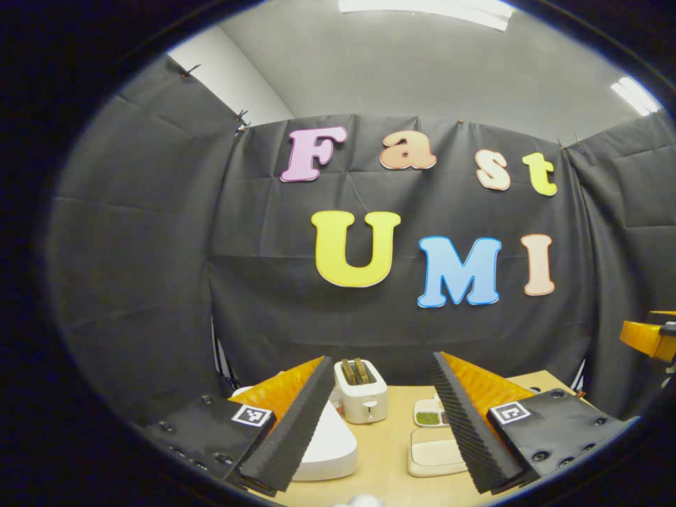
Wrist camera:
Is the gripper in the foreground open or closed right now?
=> The gripper is open, with a wide gap between its two fingers.
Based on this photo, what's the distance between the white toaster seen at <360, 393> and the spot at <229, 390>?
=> 86.7 centimetres
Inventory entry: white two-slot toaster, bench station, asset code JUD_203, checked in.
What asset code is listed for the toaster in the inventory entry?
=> JUD_203
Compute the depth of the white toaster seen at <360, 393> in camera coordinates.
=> 51.8 centimetres
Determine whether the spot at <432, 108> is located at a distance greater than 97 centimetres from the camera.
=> Yes
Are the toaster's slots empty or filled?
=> Filled, with slices sticking out
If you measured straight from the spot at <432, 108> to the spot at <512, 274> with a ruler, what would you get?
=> 231.4 centimetres
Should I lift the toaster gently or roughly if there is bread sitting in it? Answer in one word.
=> Gently
